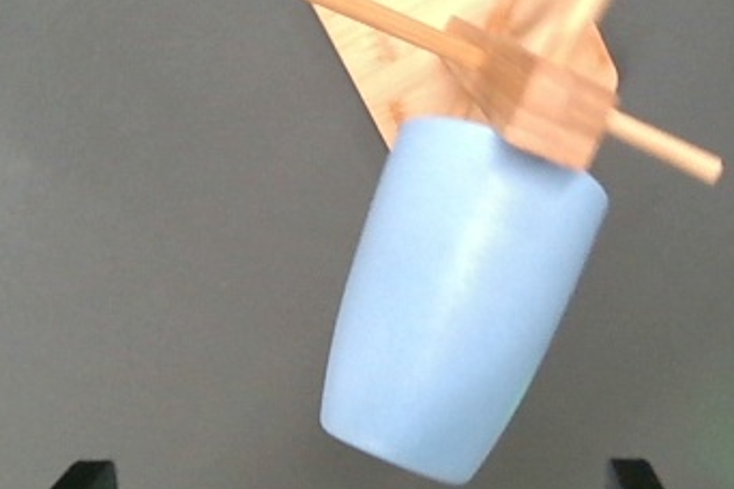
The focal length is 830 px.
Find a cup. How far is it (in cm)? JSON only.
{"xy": [477, 234], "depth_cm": 25.7}
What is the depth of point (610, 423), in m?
0.639
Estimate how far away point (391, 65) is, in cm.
55.8
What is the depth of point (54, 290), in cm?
60.1
